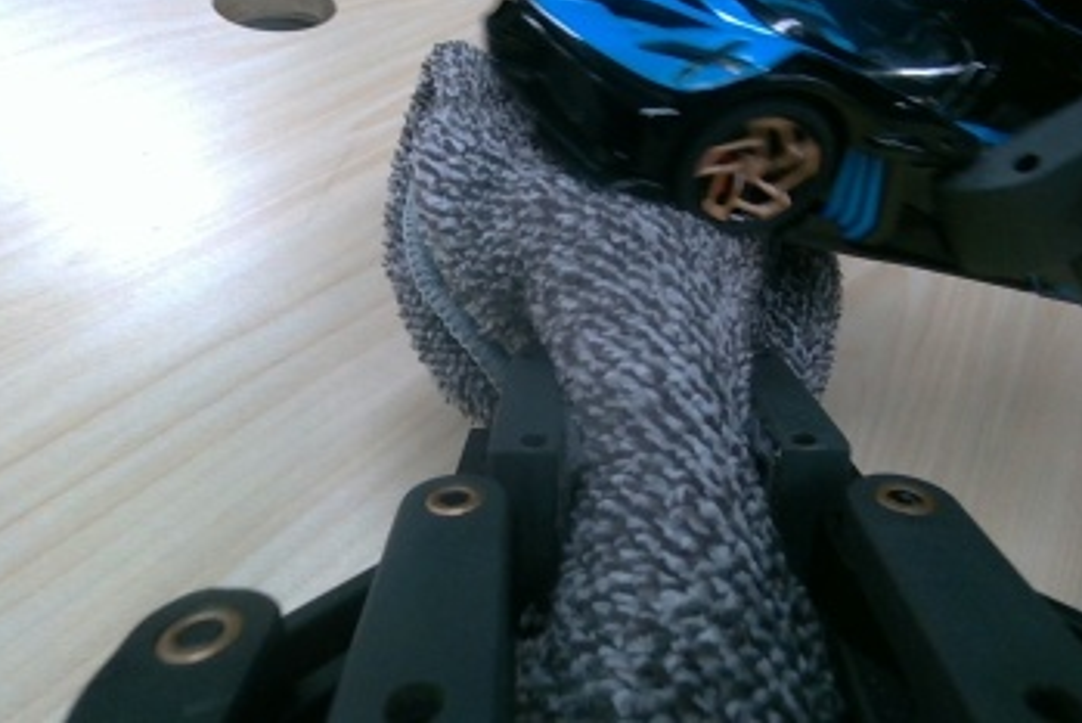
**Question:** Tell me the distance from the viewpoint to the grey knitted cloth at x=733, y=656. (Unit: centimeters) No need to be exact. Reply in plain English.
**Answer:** The estimated depth of the grey knitted cloth at x=733, y=656 from the camera is 6 cm.

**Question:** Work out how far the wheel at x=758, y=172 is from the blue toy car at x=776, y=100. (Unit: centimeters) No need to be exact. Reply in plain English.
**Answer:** The vector from the wheel at x=758, y=172 to the blue toy car at x=776, y=100 has a length of 1 cm.

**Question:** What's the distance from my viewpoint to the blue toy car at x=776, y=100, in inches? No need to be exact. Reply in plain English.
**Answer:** In camera coordinates, the blue toy car at x=776, y=100 has a depth of 3 in.

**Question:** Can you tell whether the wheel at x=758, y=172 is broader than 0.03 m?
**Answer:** nope

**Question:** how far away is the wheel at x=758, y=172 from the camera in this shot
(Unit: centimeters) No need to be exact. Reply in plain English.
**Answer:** The wheel at x=758, y=172 appears at a camera distance of 9 cm.

